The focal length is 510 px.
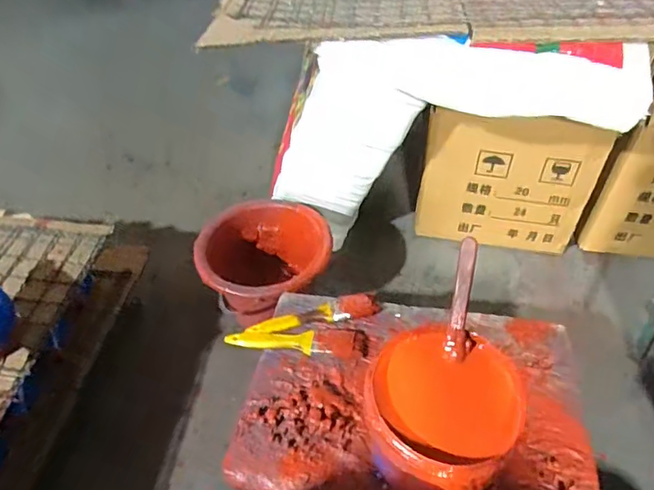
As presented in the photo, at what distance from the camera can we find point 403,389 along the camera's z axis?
0.475m

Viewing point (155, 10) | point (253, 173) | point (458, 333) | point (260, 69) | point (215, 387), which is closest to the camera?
point (458, 333)

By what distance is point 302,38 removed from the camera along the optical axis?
0.691m

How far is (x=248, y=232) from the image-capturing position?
35.05 inches

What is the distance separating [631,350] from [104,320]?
0.841 metres

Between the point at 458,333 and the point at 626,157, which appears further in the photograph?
the point at 626,157

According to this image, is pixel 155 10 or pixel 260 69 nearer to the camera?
pixel 260 69

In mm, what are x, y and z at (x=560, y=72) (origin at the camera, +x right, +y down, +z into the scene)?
(296, -219, 642)

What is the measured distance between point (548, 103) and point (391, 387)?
43.3cm

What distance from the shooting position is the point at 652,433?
0.730 m

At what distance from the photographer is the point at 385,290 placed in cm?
92.0

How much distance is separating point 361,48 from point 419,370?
44.2cm

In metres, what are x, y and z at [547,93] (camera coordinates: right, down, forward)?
(0.285, -0.197, 0.656)

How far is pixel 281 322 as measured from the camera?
66.5 centimetres

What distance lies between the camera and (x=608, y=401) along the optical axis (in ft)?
2.468

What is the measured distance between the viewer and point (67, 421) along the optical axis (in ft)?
2.145

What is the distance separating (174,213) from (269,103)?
20.43 inches

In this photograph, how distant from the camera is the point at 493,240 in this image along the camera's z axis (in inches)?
39.15

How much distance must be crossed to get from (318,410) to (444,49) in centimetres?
48.7

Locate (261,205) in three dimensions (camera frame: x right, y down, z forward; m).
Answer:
(-0.113, -0.068, 0.874)

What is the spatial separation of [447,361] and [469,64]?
0.406 metres

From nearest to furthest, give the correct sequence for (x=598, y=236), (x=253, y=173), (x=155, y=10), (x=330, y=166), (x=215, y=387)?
(x=215, y=387) → (x=330, y=166) → (x=598, y=236) → (x=253, y=173) → (x=155, y=10)

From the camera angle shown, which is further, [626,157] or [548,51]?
[626,157]
